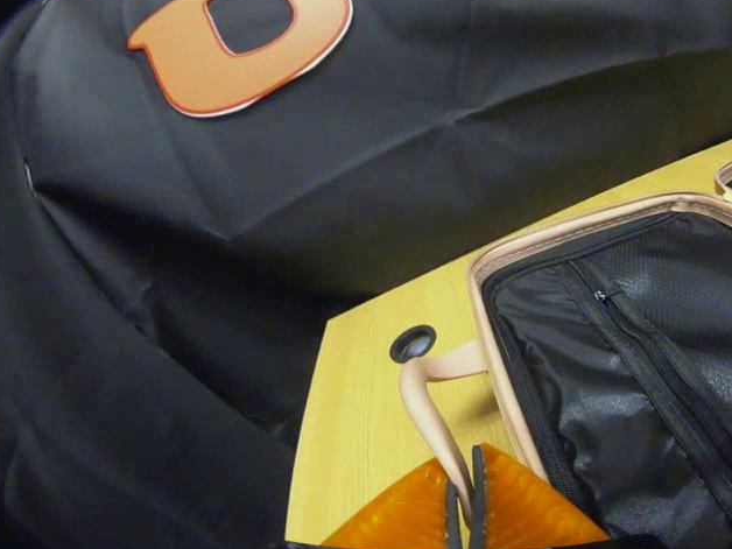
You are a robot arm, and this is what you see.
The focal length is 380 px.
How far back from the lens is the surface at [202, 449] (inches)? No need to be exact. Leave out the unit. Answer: 17
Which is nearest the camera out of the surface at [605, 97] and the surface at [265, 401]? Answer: surface at [605, 97]
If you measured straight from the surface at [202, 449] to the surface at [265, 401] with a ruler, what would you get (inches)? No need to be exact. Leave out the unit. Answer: 6
